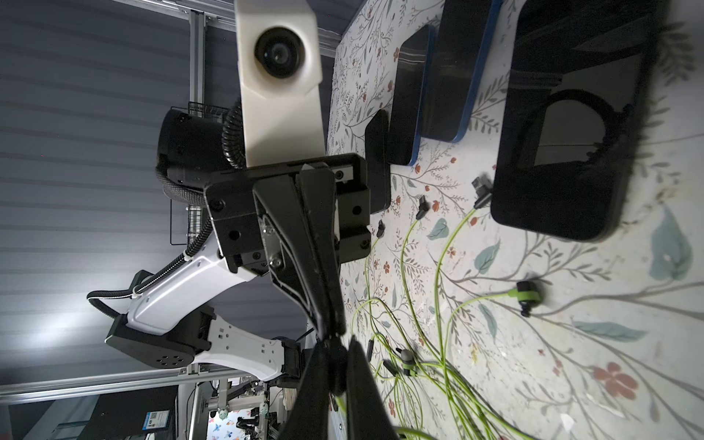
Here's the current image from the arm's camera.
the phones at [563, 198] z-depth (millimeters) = 146
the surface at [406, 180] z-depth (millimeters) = 319
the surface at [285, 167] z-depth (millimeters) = 149
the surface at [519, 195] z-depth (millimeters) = 172
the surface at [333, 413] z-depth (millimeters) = 578
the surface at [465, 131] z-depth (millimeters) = 226
